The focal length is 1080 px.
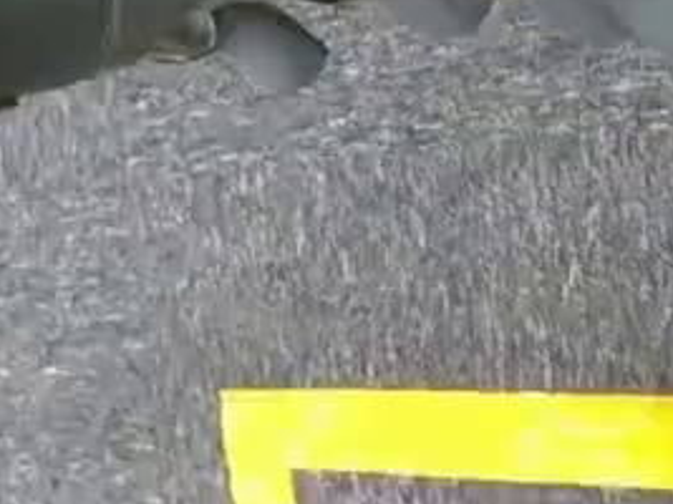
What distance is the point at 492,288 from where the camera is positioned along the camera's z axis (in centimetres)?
67.6

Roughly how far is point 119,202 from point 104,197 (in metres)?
0.01

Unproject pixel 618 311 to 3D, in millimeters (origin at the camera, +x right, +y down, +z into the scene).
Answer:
(170, 35, 632)

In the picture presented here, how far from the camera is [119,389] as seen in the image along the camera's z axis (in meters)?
0.85

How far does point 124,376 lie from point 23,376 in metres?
0.10

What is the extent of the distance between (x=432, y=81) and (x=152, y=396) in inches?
12.80

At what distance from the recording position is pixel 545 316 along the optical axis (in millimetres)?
657

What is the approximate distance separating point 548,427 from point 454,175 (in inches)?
6.66

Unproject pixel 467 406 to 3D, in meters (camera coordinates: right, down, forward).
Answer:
(0.086, 0.100, 0.689)

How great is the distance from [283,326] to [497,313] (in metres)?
0.17

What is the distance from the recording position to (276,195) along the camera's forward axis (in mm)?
761

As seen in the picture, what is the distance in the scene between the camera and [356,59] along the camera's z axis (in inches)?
28.39

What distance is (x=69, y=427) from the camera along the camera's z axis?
880 millimetres

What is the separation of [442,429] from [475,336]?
67 millimetres

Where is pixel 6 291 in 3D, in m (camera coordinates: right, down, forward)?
(-0.259, 0.034, 0.903)

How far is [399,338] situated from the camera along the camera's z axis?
71.4 centimetres

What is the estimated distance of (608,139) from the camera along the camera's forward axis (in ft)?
2.07

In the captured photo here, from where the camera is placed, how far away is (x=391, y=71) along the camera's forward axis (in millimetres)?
708
